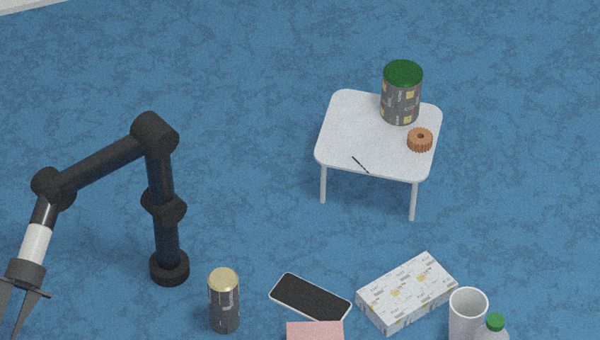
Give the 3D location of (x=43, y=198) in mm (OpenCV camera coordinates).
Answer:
(-434, 49, 2302)

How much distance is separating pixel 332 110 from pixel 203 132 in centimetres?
28.9

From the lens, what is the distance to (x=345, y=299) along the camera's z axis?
2.43 meters

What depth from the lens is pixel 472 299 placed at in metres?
2.33

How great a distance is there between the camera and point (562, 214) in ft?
8.46

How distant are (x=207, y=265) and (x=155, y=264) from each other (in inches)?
3.99

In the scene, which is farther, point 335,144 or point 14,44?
point 14,44

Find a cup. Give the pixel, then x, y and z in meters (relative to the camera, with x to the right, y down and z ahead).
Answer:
[466, 312], at (0.289, 0.247, 2.359)

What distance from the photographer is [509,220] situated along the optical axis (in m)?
2.56

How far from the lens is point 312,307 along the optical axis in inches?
95.09

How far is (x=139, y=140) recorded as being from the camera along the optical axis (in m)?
2.18

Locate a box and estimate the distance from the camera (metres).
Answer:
[405, 293], 2.403 metres

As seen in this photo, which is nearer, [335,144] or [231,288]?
[231,288]

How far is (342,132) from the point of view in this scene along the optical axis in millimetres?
2533

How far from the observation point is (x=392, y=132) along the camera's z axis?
99.81 inches

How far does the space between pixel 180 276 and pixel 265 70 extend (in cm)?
57.7

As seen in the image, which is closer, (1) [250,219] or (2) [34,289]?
(2) [34,289]

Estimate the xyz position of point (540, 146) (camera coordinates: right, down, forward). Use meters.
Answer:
(0.477, -0.047, 2.694)

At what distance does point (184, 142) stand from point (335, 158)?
356mm
